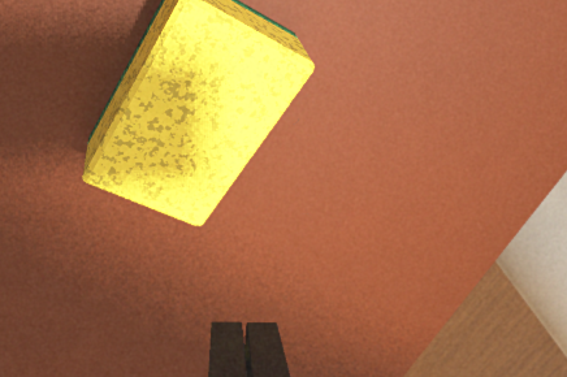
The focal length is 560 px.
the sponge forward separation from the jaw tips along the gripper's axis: 11.0 centimeters
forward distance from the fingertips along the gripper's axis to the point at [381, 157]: 15.9 centimeters
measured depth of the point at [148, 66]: 19.9 centimeters
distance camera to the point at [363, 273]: 31.8 centimeters
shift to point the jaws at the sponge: 1.1 centimeters left, 2.2 centimeters up
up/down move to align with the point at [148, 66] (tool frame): 3.6 centimeters up
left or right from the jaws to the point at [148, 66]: left
